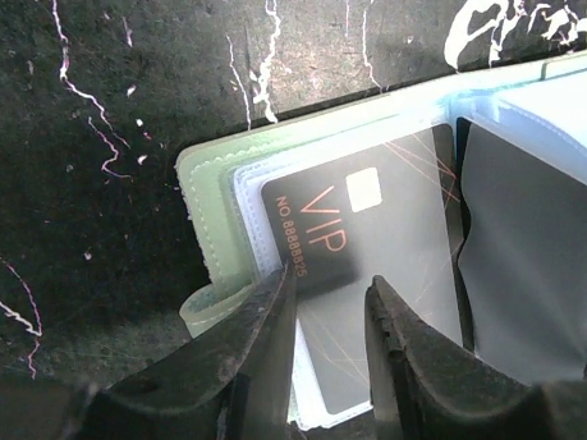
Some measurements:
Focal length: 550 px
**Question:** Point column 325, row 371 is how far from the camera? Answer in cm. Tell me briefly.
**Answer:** Looking through the camera, point column 325, row 371 is about 16.9cm away.

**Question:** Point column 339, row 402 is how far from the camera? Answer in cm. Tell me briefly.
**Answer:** Looking through the camera, point column 339, row 402 is about 17.6cm away.

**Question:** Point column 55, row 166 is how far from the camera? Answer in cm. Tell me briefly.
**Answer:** Looking through the camera, point column 55, row 166 is about 13.1cm away.

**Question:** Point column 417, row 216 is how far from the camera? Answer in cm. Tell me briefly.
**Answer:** Looking through the camera, point column 417, row 216 is about 15.8cm away.

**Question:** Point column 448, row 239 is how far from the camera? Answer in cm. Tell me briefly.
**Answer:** Looking through the camera, point column 448, row 239 is about 16.4cm away.

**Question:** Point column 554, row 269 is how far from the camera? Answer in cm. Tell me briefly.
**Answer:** Looking through the camera, point column 554, row 269 is about 12.8cm away.

